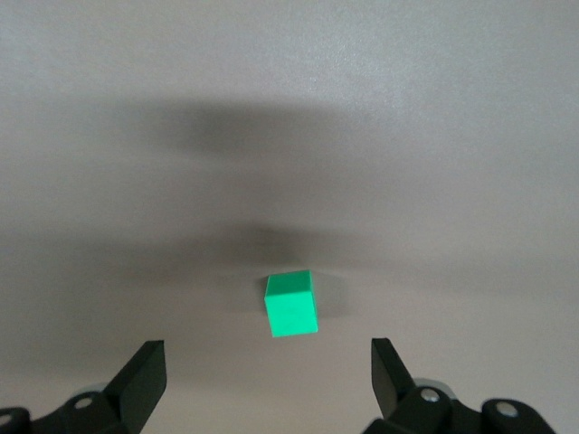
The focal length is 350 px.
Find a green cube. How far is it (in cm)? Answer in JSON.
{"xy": [290, 298], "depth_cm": 26.0}
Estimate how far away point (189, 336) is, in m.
0.314
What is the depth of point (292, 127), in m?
0.252
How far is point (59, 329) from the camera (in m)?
0.316
